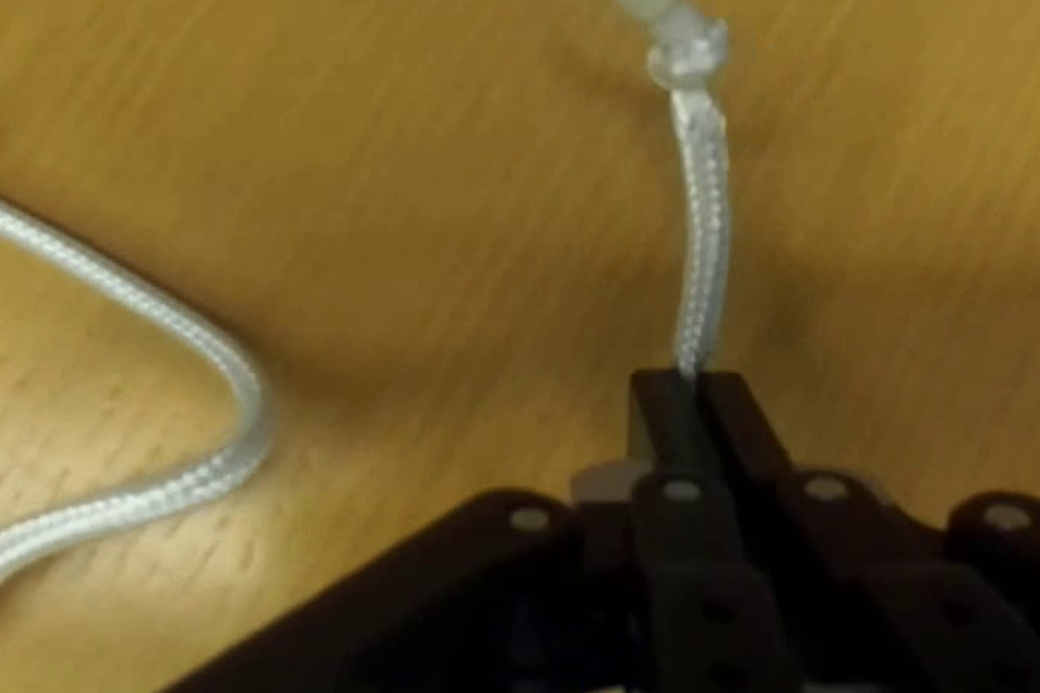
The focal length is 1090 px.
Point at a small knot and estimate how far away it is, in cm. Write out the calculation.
Location: (685, 64)
Edge pixels: (651, 78), (727, 47)
Size in pixels = √((727 - 651)² + (78 - 47)²) = 82 px
True size ≈ 1.3 cm
Depth = focal length · true size / size in pixels = 1090 · 1.3 / 82 = 17.3 cm
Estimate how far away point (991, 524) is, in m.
0.118
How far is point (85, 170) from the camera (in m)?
0.190
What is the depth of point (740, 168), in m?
0.204
